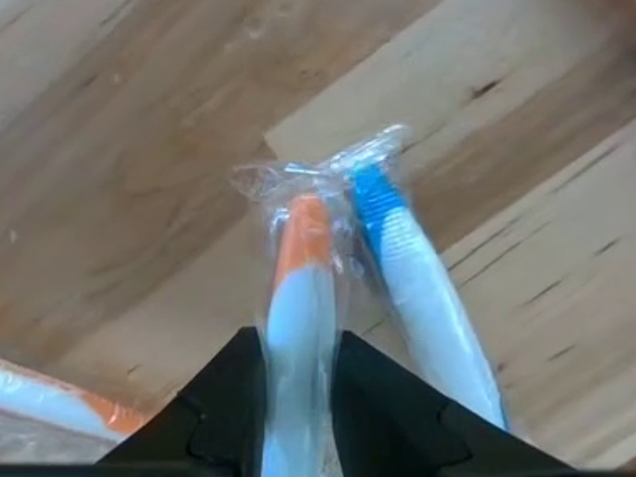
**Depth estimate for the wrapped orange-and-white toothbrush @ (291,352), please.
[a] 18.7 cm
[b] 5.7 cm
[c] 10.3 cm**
c

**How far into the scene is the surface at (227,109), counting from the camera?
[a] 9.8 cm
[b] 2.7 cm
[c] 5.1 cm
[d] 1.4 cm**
a

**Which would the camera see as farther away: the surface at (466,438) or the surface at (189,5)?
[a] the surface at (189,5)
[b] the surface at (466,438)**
a

